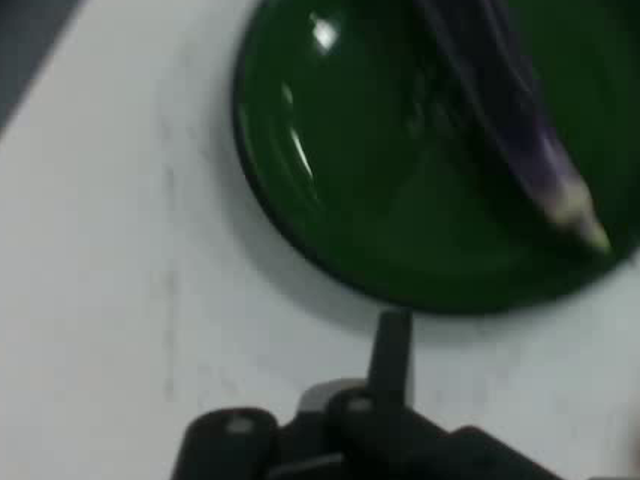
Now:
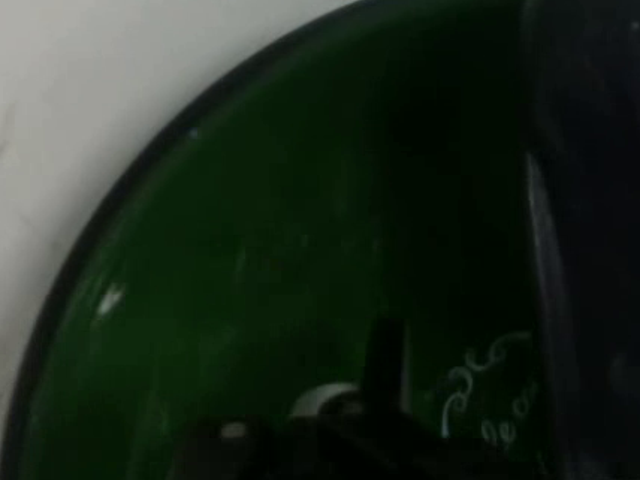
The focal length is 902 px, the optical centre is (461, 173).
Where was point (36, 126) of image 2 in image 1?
[196, 39]
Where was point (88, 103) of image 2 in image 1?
[215, 24]
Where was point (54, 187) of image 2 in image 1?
[211, 60]
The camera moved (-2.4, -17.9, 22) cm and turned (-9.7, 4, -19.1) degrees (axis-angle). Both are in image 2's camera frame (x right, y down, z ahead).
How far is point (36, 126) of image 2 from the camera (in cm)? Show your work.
In image 1: (196, 39)
Lens distortion: small
With the camera's turn undone = (196, 39) rotated by (9.7, -4, 19.1) degrees = (202, -223)
Shift in y = -223 - 126 = -349 px
Pixels from centre = -223 - 173 = -396 px
Depth = (focal length × move down - pixels from centre × move ahead) / shift = (902 × (-17.9) - (-396) × 22) / (-349) = (-16145.8 - (-8712)) / (-349) = -7433.8 / (-349) = 21.3 cm
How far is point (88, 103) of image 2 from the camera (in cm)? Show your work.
In image 1: (215, 24)
Lens distortion: small
With the camera's turn undone = (215, 24) rotated by (9.7, -4, 19.1) degrees = (226, -231)
Shift in y = -231 - 103 = -334 px
Pixels from centre = -231 - 173 = -404 px
Depth = (focal length × move down - pixels from centre × move ahead) / shift = (902 × (-17.9) - (-404) × 22) / (-334) = (-16145.8 - (-8888)) / (-334) = -7257.8 / (-334) = 21.7 cm
